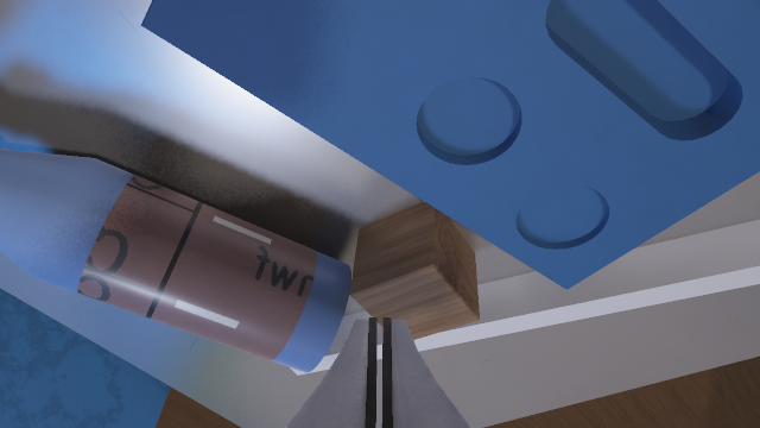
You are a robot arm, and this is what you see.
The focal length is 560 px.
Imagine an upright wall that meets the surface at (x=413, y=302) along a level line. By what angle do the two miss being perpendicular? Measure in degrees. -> 0
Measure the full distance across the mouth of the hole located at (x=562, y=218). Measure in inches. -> 1
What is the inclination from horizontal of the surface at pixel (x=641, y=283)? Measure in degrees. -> 89
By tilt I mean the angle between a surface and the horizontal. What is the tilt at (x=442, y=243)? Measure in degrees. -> 90
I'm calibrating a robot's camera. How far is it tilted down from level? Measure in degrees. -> 47
